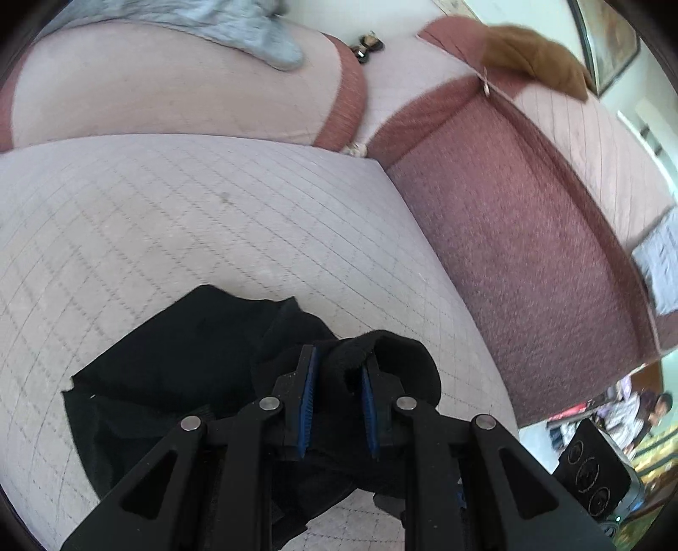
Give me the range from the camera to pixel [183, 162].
About 28.1 cm.
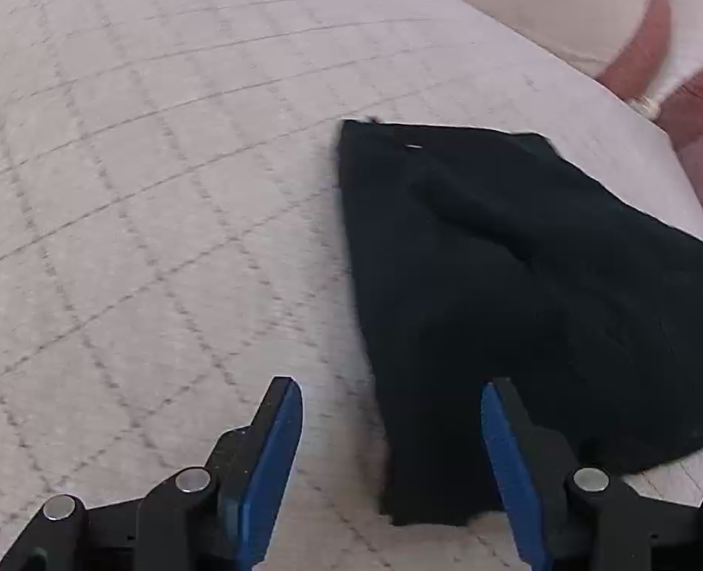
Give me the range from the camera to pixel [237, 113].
About 20.7 cm.
